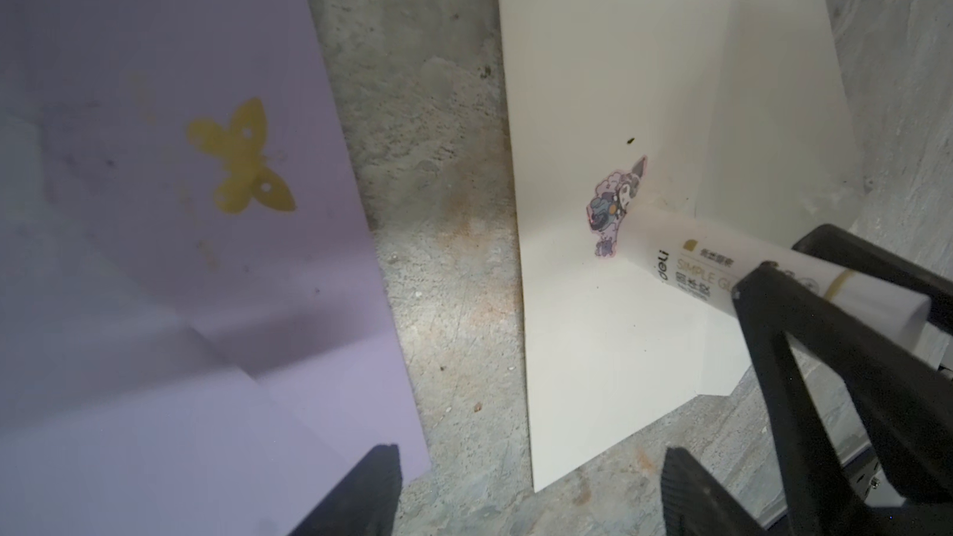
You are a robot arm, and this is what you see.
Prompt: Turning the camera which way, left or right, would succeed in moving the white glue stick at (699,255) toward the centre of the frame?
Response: right

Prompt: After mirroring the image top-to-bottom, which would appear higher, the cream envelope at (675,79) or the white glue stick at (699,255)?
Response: the white glue stick

